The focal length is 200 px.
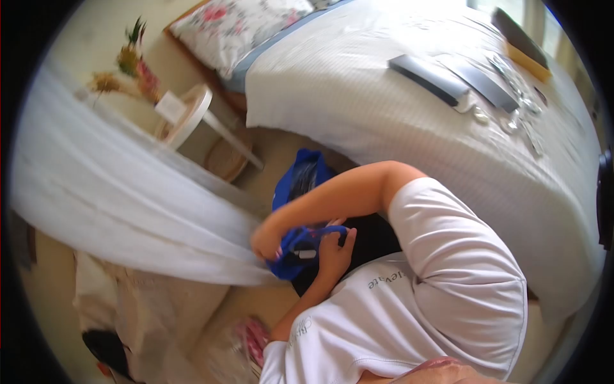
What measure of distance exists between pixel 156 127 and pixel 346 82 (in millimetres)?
993

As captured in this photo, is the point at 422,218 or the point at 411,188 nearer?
the point at 422,218

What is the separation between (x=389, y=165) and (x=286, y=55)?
1.765 ft

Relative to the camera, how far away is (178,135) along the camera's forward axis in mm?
617

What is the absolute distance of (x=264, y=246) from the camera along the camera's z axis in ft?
1.253

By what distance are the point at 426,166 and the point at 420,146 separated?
4.9 centimetres

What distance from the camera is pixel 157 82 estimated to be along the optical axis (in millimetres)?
499

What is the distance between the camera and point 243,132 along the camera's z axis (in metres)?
1.048

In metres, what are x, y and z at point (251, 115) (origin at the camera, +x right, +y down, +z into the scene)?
(-0.236, -0.329, 0.694)

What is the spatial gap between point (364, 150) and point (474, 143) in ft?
0.887

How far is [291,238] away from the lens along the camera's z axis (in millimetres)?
481

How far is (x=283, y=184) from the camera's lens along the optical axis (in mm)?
621

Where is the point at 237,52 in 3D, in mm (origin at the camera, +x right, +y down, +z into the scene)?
(-320, -633, 626)

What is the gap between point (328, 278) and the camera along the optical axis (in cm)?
37.4

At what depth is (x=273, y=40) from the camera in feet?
2.234

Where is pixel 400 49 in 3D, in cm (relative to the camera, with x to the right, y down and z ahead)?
(24.7, -42.1, 39.0)

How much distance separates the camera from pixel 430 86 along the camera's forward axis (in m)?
0.305

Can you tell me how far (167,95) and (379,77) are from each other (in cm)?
78.8

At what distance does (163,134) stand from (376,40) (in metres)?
0.949
